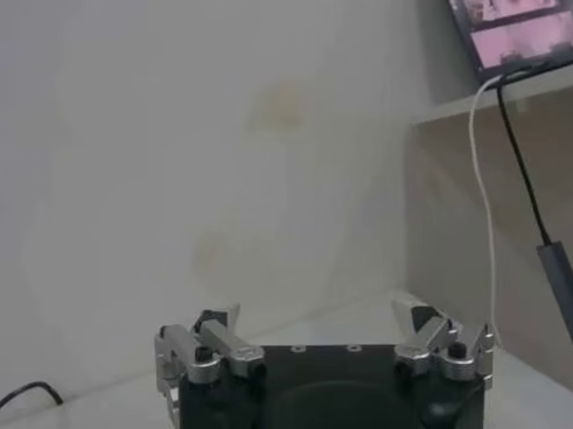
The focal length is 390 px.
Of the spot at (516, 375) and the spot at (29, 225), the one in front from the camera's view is the spot at (516, 375).
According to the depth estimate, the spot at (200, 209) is 54.9 cm from the camera.
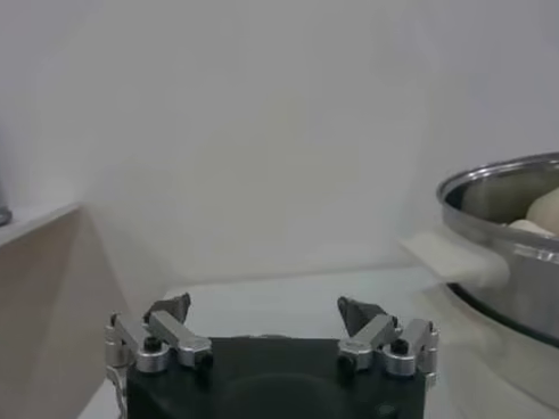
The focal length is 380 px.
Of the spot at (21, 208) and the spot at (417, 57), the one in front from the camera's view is the spot at (417, 57).
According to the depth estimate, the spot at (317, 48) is 62.7 cm from the camera.
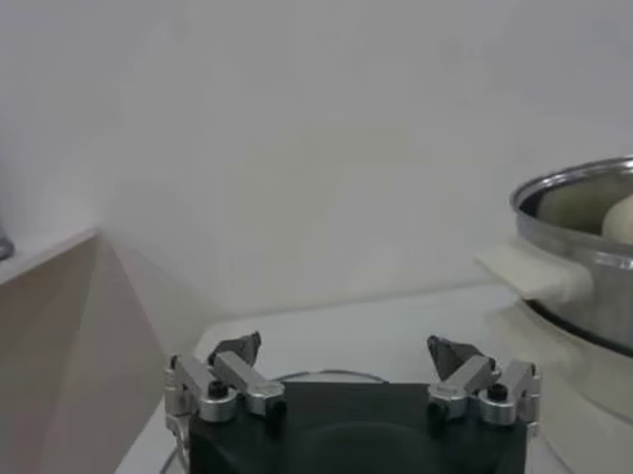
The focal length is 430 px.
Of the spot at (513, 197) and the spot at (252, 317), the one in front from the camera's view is the spot at (513, 197).
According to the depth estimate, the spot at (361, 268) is 70.5 cm from the camera.
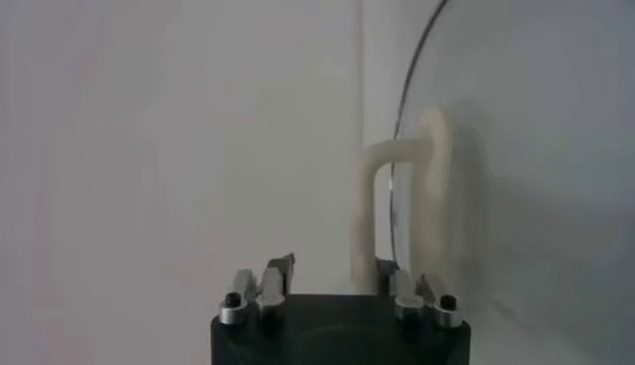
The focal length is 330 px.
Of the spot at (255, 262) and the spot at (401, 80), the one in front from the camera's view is the spot at (401, 80).
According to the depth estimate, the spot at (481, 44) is 18.9 cm from the camera.
